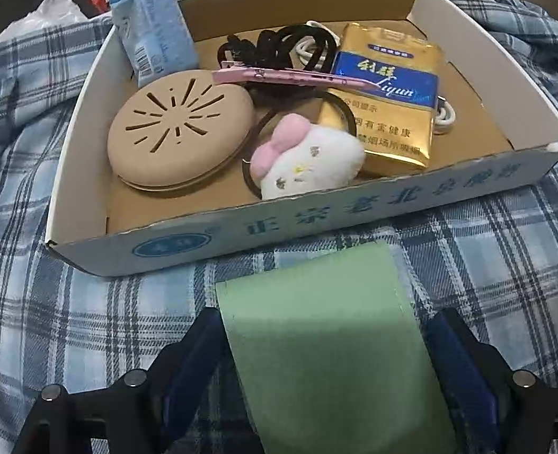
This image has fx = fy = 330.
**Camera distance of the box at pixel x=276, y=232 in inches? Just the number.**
5

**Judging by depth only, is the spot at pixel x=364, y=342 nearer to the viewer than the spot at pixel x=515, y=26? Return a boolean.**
True

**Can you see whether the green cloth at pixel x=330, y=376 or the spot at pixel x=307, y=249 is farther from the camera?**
spot at pixel x=307, y=249

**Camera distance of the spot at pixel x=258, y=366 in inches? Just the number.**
4

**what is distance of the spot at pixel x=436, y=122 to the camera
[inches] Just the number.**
6

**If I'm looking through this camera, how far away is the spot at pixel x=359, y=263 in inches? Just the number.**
5

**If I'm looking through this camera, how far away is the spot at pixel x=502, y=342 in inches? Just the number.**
4

